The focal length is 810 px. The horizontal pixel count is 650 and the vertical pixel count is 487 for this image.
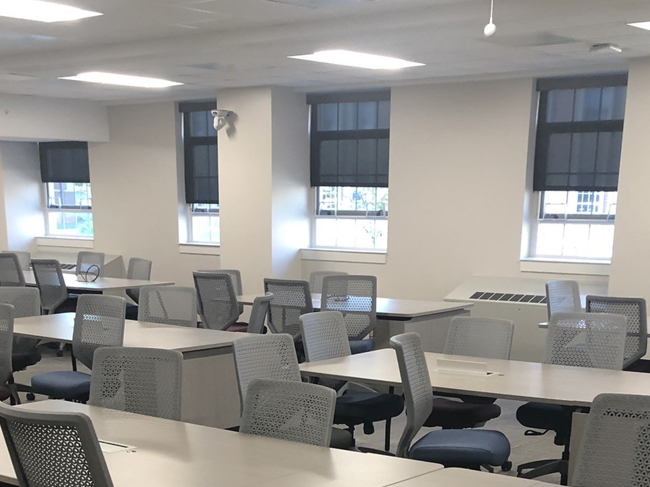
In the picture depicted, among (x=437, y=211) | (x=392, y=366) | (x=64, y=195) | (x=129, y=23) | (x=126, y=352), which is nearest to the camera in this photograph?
(x=126, y=352)

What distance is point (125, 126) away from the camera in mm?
11632

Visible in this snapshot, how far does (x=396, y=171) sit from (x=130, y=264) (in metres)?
3.33

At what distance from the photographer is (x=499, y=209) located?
8.74m

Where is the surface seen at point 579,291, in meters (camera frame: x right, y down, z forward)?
(2.24, 0.43, 7.22)

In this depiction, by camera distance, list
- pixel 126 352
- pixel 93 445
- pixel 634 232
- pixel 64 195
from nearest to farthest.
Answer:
1. pixel 93 445
2. pixel 126 352
3. pixel 634 232
4. pixel 64 195

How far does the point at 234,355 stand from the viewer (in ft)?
13.1

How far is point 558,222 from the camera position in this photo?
28.7ft

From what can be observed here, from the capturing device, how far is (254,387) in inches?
134

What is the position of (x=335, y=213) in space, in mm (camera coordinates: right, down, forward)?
(134, -384, 10353)

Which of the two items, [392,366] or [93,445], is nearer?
[93,445]

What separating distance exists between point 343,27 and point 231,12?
856 mm

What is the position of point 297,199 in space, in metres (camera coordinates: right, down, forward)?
(-0.35, -0.55, 10.19)

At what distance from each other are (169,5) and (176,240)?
617 cm

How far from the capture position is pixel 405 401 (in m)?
4.07

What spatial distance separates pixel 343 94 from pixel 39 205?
5.75 metres

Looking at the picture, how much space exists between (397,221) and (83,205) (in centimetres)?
559

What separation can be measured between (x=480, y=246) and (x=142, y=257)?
504cm

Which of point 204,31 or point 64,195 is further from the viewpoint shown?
point 64,195

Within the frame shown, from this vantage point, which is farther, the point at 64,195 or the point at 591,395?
the point at 64,195

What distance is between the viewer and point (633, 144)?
751cm

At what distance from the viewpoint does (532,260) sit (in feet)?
28.1

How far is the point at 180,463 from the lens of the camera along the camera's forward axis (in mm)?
2971
